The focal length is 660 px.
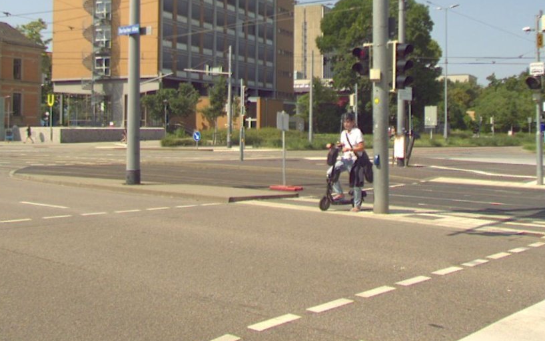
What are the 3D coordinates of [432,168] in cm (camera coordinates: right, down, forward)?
(605, -12, 2589)

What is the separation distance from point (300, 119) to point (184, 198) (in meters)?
63.1

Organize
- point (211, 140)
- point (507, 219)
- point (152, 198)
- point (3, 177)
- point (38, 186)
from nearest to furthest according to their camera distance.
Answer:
1. point (507, 219)
2. point (152, 198)
3. point (38, 186)
4. point (3, 177)
5. point (211, 140)

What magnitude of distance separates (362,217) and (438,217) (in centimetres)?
128

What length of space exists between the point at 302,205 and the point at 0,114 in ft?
188

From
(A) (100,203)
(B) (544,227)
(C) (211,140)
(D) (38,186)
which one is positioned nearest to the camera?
(B) (544,227)

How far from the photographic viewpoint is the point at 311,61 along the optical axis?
165 feet

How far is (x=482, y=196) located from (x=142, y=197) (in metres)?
8.04

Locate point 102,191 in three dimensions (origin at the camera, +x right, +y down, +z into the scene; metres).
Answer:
(-3.98, 0.48, 15.45)

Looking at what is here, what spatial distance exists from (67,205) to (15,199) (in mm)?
1803

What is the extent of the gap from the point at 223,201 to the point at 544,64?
35.5 feet

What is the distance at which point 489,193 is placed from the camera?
17185mm

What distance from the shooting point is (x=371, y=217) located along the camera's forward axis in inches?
447

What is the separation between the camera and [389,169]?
12047 millimetres

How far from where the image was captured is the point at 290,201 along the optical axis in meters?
13.9

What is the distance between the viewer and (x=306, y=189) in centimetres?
1760

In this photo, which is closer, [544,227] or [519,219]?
[544,227]

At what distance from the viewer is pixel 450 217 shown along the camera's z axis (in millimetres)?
11833

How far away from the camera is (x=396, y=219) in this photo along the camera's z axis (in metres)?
11.3

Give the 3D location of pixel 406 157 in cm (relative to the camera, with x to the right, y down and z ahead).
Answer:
(522, -54, 2659)

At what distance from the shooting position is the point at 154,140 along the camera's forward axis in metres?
71.0
